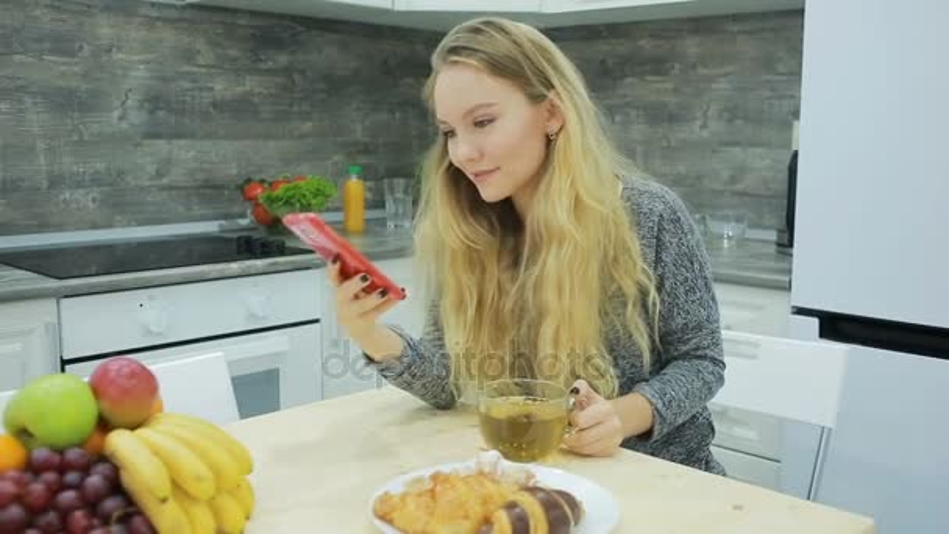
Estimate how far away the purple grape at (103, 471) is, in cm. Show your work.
Opposite edges: (89, 469), (118, 482)
Real size: about 2.7 cm
Size in pixels = sqrt((118 - 89)^2 + (482 - 469)^2) = 32 px
Focal length: about 890 px
Distance from the camera = focal length * real size / size in pixels = 890 * 2.7 / 32 = 75.1 cm
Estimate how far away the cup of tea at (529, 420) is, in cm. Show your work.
Opposite edges: (476, 410), (570, 410)
Real size: about 11.1 cm
Size in pixels = 570 - 476 = 94 px
Distance from the camera = focal length * real size / size in pixels = 890 * 11.1 / 94 = 105.1 cm
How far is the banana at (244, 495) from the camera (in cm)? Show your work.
Opposite edges: (242, 477), (250, 517)
Real size: about 4.2 cm
Size in pixels = sqrt((250 - 242)^2 + (517 - 477)^2) = 41 px
Distance from the camera = focal length * real size / size in pixels = 890 * 4.2 / 41 = 91.2 cm
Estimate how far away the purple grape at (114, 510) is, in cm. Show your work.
Opposite edges: (101, 518), (124, 496)
Real size: about 2.7 cm
Size in pixels = sqrt((124 - 101)^2 + (518 - 496)^2) = 32 px
Distance from the camera = focal length * real size / size in pixels = 890 * 2.7 / 32 = 75.1 cm
